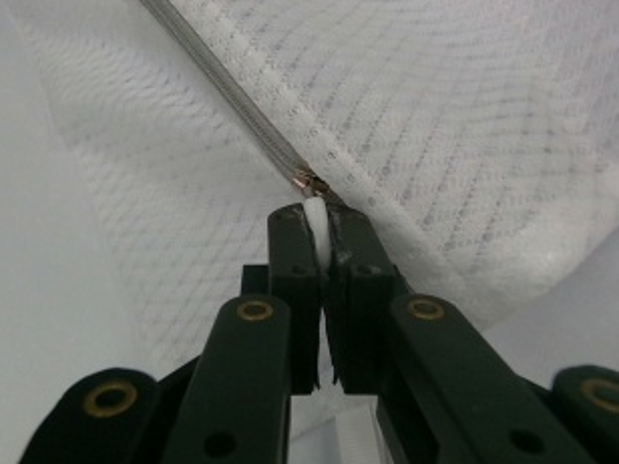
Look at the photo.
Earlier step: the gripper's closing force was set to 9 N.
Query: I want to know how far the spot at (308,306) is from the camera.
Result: About 77 millimetres
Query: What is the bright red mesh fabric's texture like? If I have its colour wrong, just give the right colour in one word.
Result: White
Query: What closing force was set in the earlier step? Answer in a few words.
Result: 9 N
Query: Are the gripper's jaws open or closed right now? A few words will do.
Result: Closed, pinching a small tab
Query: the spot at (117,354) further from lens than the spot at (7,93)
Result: No
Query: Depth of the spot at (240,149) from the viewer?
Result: About 136 millimetres
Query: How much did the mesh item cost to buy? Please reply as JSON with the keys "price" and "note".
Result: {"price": null, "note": "The price can't be told from the photo."}
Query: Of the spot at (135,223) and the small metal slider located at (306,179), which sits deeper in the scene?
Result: The spot at (135,223)
